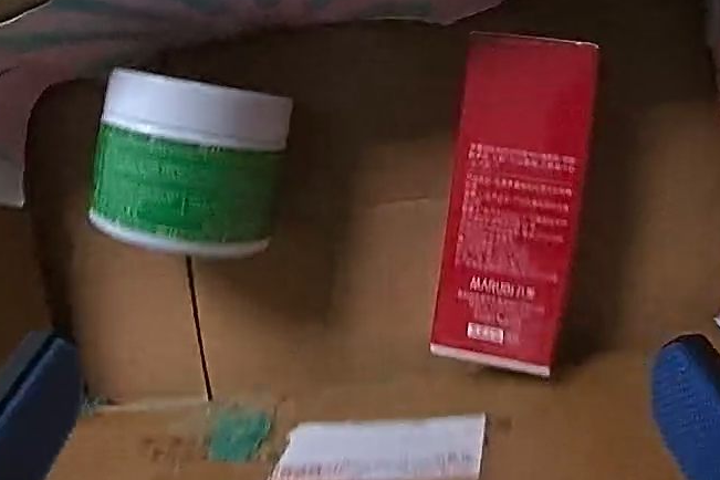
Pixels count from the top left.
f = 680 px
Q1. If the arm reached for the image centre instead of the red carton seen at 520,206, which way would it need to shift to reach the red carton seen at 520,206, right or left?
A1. right

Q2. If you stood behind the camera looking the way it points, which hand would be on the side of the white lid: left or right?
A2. left

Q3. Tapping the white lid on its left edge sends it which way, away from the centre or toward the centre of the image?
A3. toward the centre

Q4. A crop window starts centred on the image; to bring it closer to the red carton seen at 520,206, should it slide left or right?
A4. right

